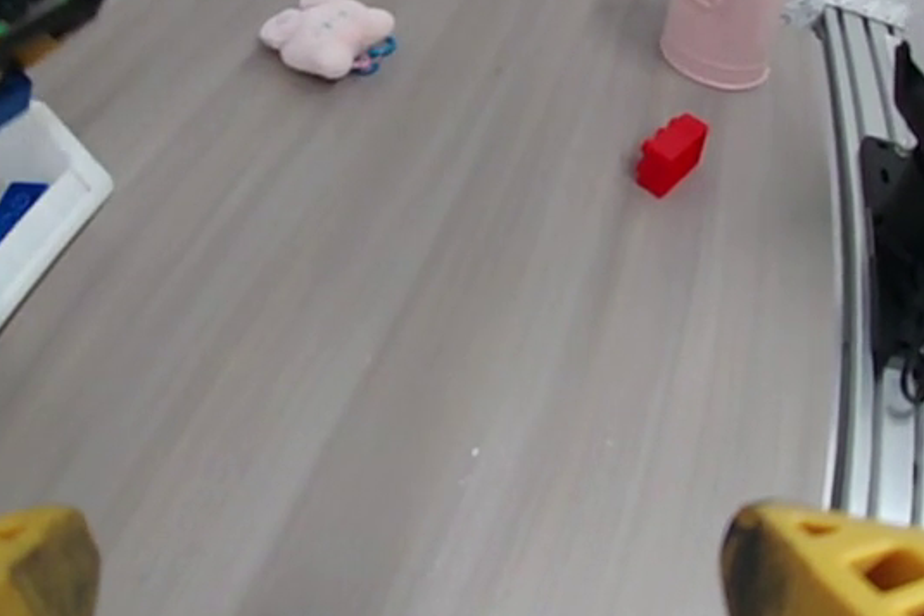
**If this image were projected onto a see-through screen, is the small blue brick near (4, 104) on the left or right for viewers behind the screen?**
right

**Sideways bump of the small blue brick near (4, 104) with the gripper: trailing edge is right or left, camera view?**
right

